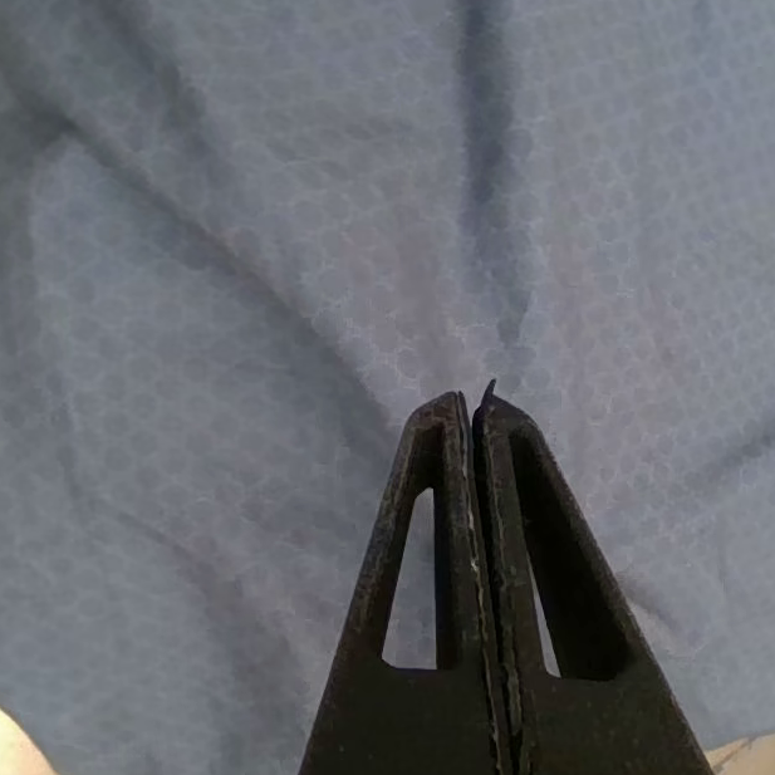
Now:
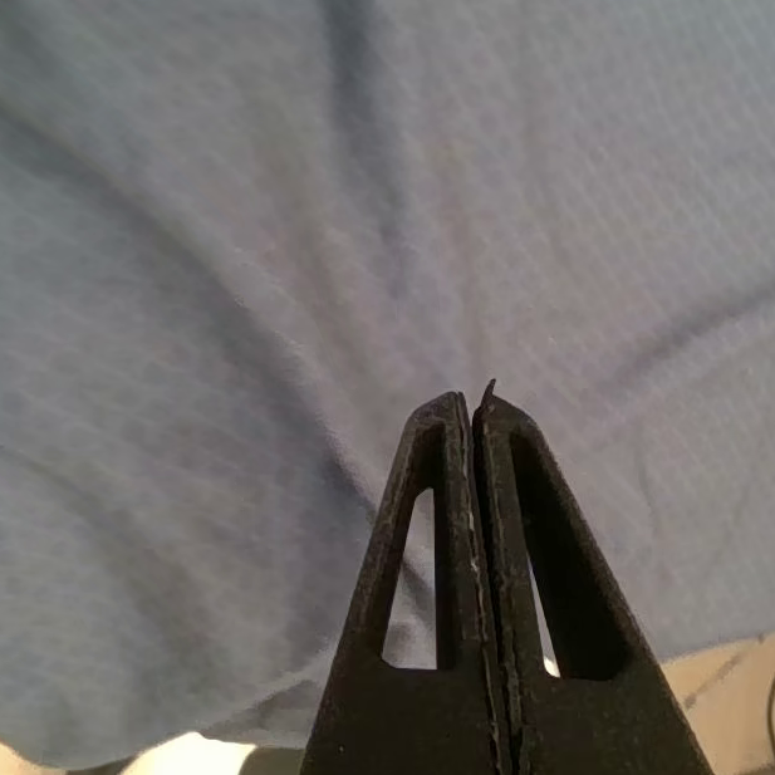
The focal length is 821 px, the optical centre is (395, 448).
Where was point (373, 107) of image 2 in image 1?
[504, 213]
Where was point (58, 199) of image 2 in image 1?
[206, 288]
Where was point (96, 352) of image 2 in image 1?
[226, 432]
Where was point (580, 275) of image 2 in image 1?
[680, 374]
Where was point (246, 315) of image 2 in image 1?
[374, 407]
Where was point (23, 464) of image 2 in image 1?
[145, 532]
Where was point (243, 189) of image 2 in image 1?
[384, 291]
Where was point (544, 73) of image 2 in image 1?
[661, 182]
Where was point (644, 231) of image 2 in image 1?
[743, 333]
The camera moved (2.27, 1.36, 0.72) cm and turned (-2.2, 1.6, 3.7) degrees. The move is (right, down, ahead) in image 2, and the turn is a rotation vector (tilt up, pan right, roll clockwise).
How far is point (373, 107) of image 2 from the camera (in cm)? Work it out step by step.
Same point in image 1: (504, 213)
Lens distortion: small
Without the rotation = (504, 213) rotated by (2.2, -1.6, -3.7) degrees = (465, 173)
Parallax in x = 465 − 373 = 92 px
Pixels from centre = 465 − 395 = 70 px
Depth = (focal length × move right − pixels from centre × move ahead) / parallax = (821 × 2.27 − 70 × 0.72) / 92 = (1863.67 − 50.4) / 92 = 1813.27 / 92 = 19.7 cm
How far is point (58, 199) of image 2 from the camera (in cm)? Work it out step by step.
Same point in image 1: (206, 288)
Lens distortion: small
Without the rotation = (206, 288) rotated by (2.2, -1.6, -3.7) degrees = (169, 267)
Parallax in x = 169 − 58 = 111 px
Pixels from centre = 169 − 395 = -226 px
Depth = (focal length × move right − pixels from centre × move ahead) / parallax = (821 × 2.27 − (-226) × 0.72) / 111 = (1863.67 − (-162.72)) / 111 = 2026.39 / 111 = 18.3 cm
